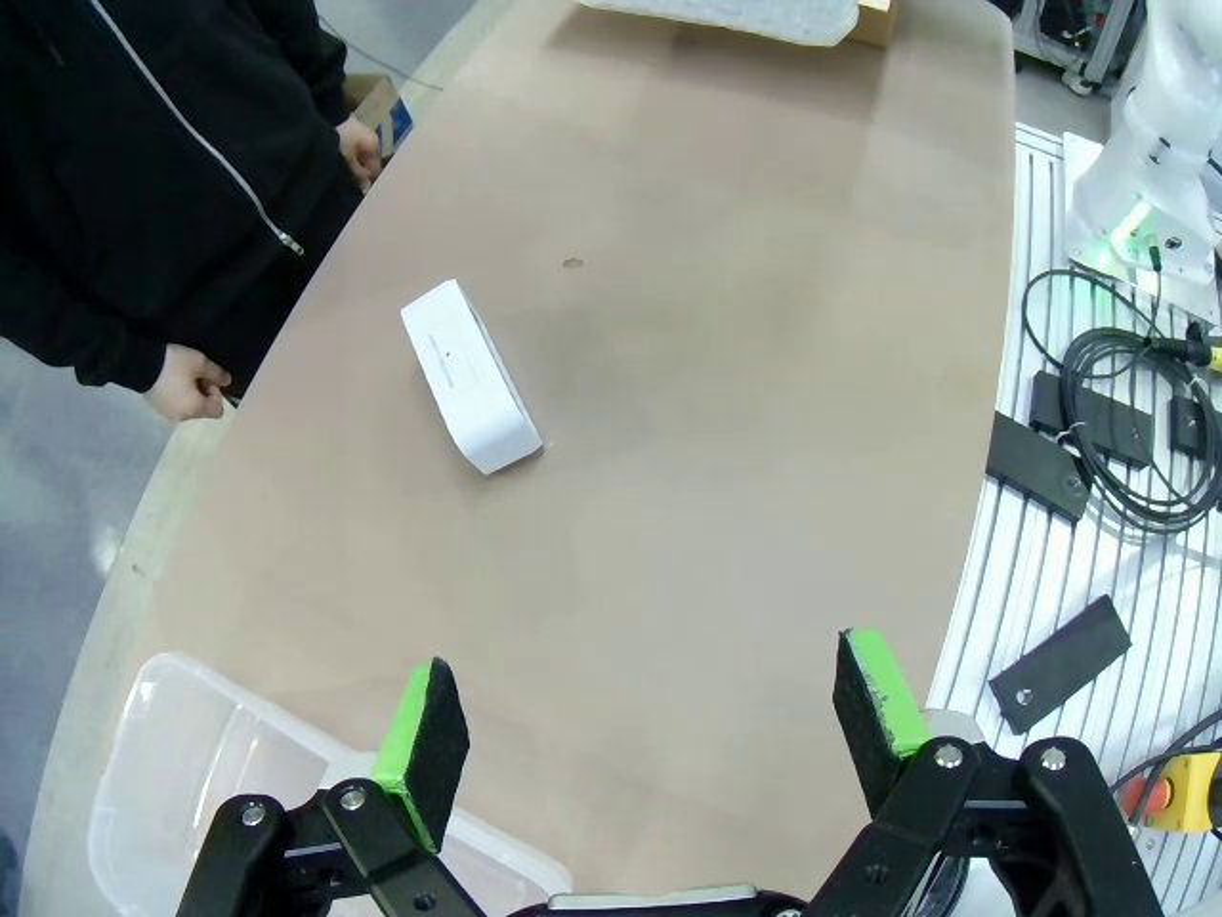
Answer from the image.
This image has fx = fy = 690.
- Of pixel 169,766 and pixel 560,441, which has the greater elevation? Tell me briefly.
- It's pixel 169,766.
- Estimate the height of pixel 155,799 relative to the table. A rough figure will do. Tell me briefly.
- Its height is 6 cm.
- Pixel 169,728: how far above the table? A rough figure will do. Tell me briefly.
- Its height is 7 cm.
